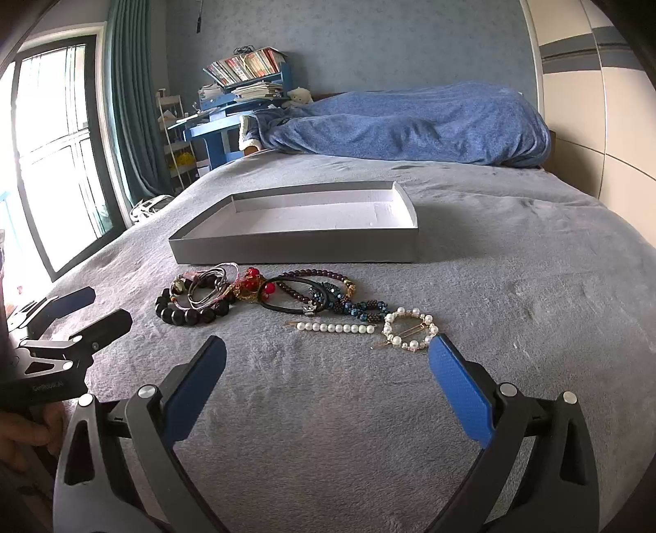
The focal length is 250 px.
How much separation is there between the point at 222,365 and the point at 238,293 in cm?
11.8

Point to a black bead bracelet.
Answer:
(189, 314)

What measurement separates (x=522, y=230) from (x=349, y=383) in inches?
13.05

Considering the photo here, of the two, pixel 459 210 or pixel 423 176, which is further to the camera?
pixel 423 176

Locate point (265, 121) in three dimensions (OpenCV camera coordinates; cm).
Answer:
(-27.8, -70.0, 103.2)

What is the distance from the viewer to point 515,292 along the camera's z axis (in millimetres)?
181

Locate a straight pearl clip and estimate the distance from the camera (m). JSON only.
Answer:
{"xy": [332, 327], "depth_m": 0.176}

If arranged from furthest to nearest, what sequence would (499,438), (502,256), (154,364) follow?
(502,256), (154,364), (499,438)

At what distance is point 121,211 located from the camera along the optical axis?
61.47 inches

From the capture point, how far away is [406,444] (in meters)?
0.099

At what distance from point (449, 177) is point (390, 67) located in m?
1.385

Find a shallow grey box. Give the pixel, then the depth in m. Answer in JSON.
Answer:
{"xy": [295, 250], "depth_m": 0.250}

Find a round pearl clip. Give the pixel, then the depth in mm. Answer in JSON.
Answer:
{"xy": [410, 330], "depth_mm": 168}

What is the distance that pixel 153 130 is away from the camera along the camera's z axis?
4.955ft

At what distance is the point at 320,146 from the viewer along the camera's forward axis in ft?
3.236

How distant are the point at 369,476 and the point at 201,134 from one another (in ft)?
6.385

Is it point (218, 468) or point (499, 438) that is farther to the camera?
point (218, 468)

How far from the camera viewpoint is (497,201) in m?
0.390

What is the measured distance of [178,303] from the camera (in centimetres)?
22.2

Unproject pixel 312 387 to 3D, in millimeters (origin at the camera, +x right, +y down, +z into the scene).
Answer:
(-7, 70, 137)

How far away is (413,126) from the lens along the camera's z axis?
0.852m
